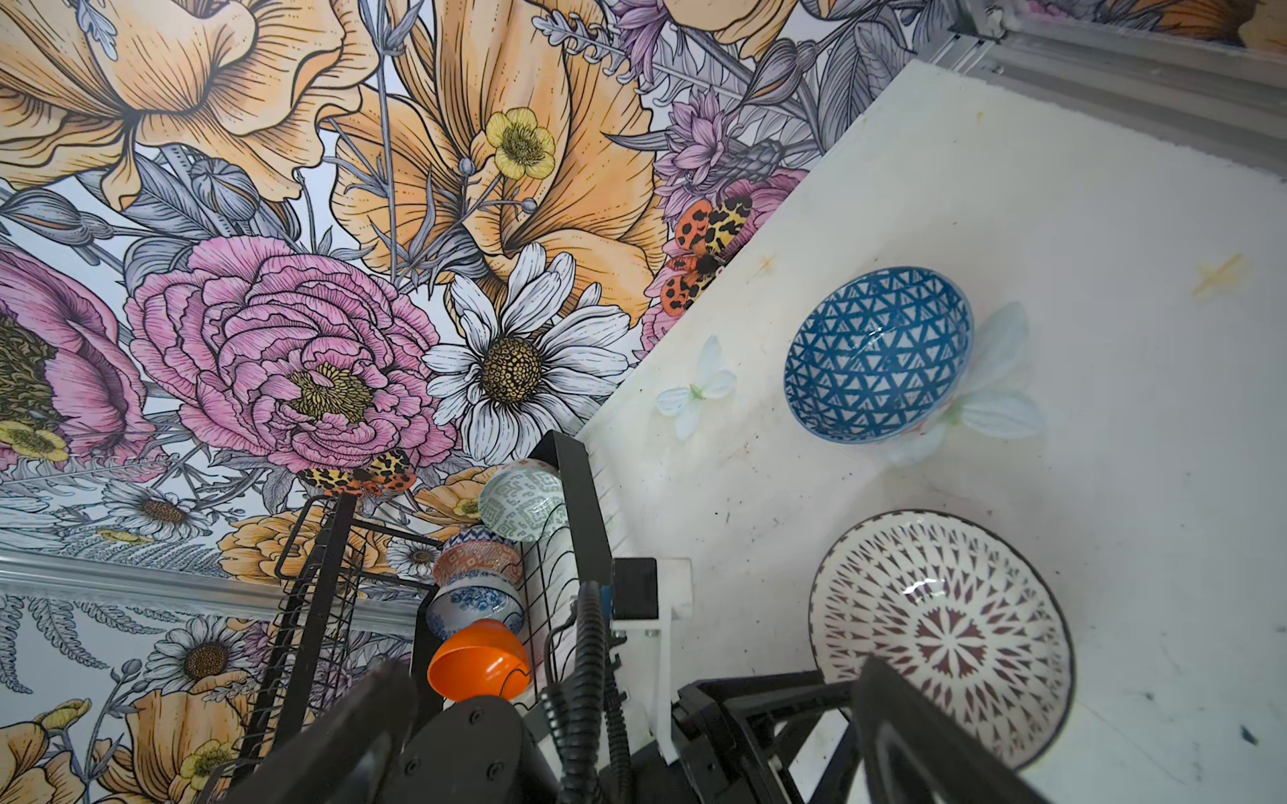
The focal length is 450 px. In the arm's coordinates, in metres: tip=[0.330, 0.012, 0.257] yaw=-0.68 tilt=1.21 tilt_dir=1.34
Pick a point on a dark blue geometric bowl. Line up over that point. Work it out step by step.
Dark blue geometric bowl: pixel (878, 356)
Where the gripper would land: (983, 703)
Error right in the picture ~ 0.002 m
Error up in the picture ~ 0.210 m
Picture right, in the arm's axes = (cos(yaw), sin(yaw)) = (cos(-0.68), sin(-0.68)) = (0.778, -0.629)
Picture up, in the arm's axes = (-sin(yaw), cos(yaw)) = (0.629, 0.778)
Move = error right * picture right + error up * picture up = 0.002 * (0.778, -0.629) + 0.210 * (0.629, 0.778) = (0.134, 0.162) m
Target = tip + move = (0.330, 0.012) + (0.134, 0.162) = (0.464, 0.174) m
Distance to move = sqrt(0.134**2 + 0.162**2) = 0.210 m
Lined up already (within 0.02 m)? 0.210 >= 0.02, so no
